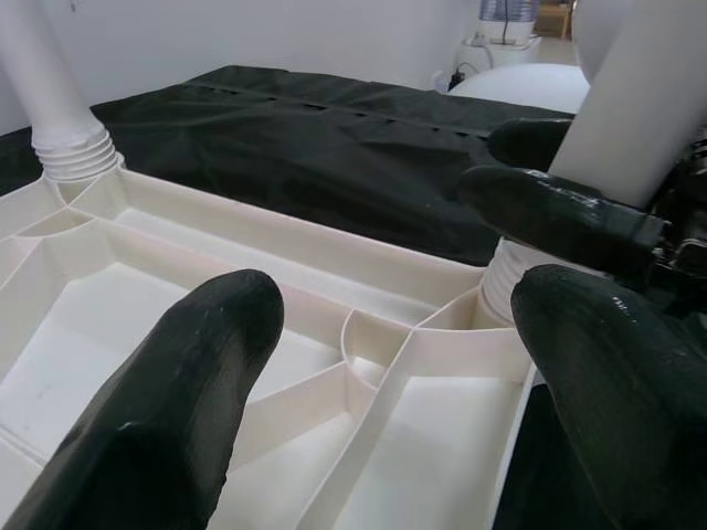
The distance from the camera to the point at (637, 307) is 7.1 centimetres.
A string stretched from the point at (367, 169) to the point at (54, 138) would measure 22.1 centimetres.
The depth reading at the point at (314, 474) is 17.5 centimetres.
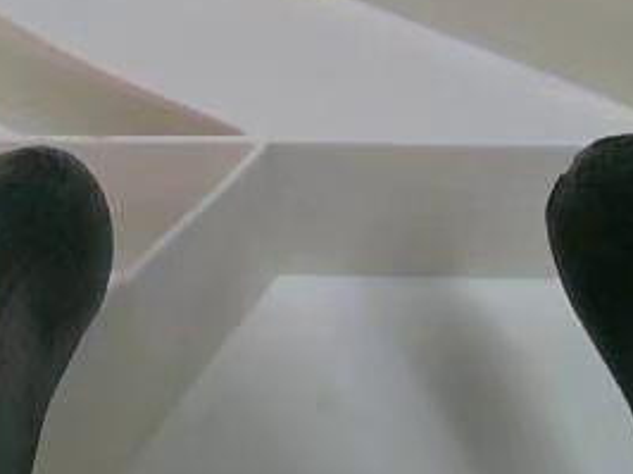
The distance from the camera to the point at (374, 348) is 14.9 centimetres.
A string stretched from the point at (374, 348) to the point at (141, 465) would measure 3.8 centimetres.
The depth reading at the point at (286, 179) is 14.0 centimetres.
